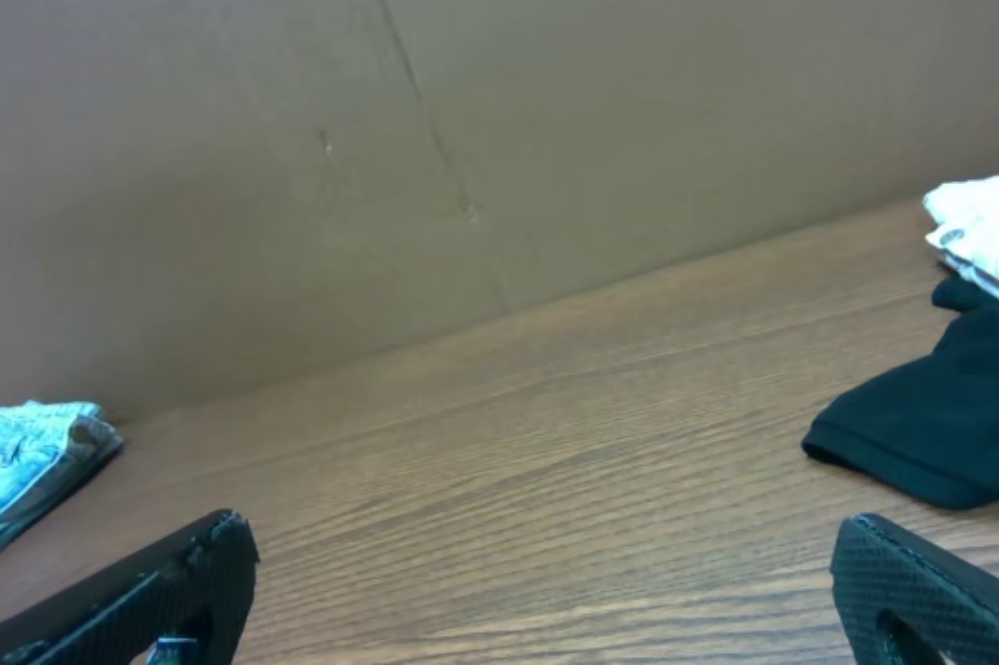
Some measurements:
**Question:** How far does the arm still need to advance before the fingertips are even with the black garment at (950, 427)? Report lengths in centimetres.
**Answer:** Approximately 18.6cm

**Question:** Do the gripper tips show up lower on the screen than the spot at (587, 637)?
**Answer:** No

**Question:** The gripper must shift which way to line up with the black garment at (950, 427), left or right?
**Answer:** Right

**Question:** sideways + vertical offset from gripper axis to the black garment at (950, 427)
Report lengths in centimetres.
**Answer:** 20.2cm to the right, 10.5cm down

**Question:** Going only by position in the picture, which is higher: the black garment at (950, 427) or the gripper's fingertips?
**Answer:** The black garment at (950, 427)

